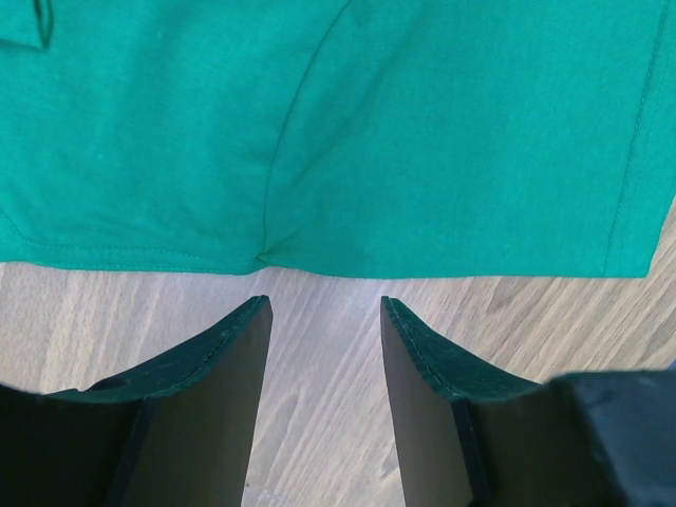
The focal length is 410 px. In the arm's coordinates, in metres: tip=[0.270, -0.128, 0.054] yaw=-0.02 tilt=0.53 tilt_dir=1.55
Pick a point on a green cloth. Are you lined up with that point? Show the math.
Green cloth: at (357, 137)
Where the gripper would land: (327, 263)
Gap right in the image ≈ 0.013 m
Gap up in the image ≈ 0.055 m
Image right, in the arm's axes = (cos(yaw), sin(yaw)) = (cos(-0.02), sin(-0.02)) = (1.000, -0.020)
Image up, in the arm's axes = (-sin(yaw), cos(yaw)) = (0.020, 1.000)
Move = gap right × image right + gap up × image up = 0.013 × (1.000, -0.020) + 0.055 × (0.020, 1.000) = (0.014, 0.055) m
Target = tip + move = (0.270, -0.128) + (0.014, 0.055) = (0.284, -0.073) m
Length of the move = √(0.014² + 0.055²) = 0.057 m
Lined up (within 0.02 m)? 0.057 ≥ 0.02, so no
